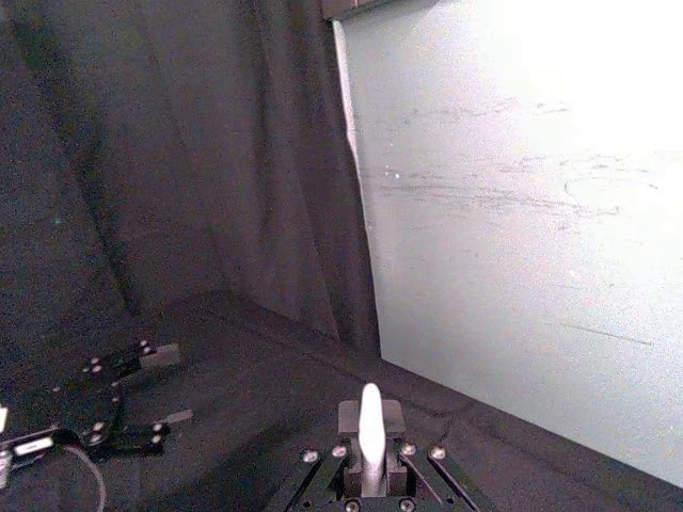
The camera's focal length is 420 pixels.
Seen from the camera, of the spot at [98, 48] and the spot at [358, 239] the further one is the spot at [358, 239].
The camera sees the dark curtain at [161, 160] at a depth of 30.0 in.
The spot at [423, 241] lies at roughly 32.4 in from the camera.
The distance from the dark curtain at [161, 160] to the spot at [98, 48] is 7.7 in.
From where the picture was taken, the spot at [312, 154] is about 33.4 in away.
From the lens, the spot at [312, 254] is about 36.2 in away.
